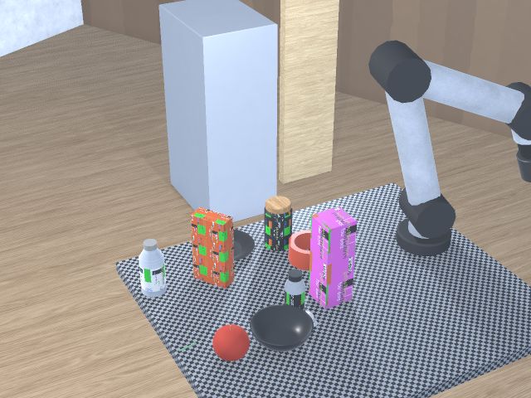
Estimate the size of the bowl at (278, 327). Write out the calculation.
True span ≈ 13.1 cm
Opposite edges: (250, 327), (313, 327)
Span in pixels = 313 − 250 = 63 px
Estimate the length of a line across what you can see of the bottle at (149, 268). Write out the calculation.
True span ≈ 5.4 cm
Opposite edges: (139, 269), (164, 267)
Span in pixels = √((164 − 139)² + (269 − 267)²) = 25 px
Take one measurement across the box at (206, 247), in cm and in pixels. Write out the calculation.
True span ≈ 9.7 cm
Opposite edges: (192, 248), (233, 247)
Span in pixels = √((233 − 192)² + (248 − 247)²) = 41 px
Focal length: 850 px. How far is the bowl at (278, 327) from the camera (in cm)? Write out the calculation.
Distance from the camera = focal length × true span / span in pixels = 850 × 13.1 / 63 = 176.7 cm
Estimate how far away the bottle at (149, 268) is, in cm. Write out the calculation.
Distance from the camera = focal length × true span / span in pixels = 850 × 5.4 / 25 = 183.6 cm
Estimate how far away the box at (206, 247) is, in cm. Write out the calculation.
Distance from the camera = focal length × true span / span in pixels = 850 × 9.7 / 41 = 201.1 cm
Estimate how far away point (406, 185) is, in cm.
197.8
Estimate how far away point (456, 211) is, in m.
3.607
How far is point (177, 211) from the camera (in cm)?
360.9
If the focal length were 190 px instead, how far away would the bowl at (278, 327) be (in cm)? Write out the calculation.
Distance from the camera = focal length × true span / span in pixels = 190 × 13.1 / 63 = 39.5 cm
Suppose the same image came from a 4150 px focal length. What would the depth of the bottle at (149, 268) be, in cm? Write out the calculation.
Distance from the camera = focal length × true span / span in pixels = 4150 × 5.4 / 25 = 896.4 cm
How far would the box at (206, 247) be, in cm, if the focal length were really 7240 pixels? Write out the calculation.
Distance from the camera = focal length × true span / span in pixels = 7240 × 9.7 / 41 = 1712.9 cm
